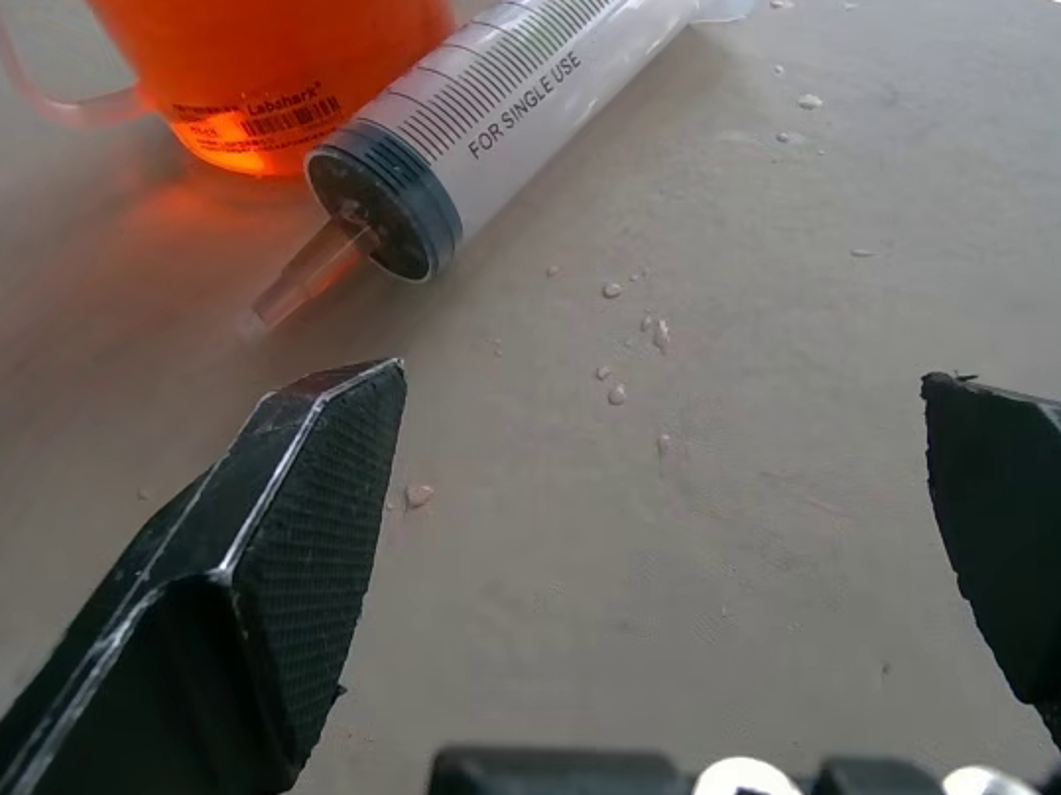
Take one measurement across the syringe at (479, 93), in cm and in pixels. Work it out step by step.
Real span ~ 3.9 cm
Endpoints: (439, 45), (540, 166)
Span in pixels = sqrt((540 - 439)**2 + (166 - 45)**2) = 158 px
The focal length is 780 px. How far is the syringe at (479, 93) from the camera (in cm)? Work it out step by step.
Depth = focal length * real span / span in pixels = 780 * 3.9 / 158 = 19.3 cm
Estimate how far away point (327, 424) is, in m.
0.077
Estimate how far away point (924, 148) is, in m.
0.212
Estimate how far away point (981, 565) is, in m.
0.088
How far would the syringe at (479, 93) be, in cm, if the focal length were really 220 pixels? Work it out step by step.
Depth = focal length * real span / span in pixels = 220 * 3.9 / 158 = 5.4 cm
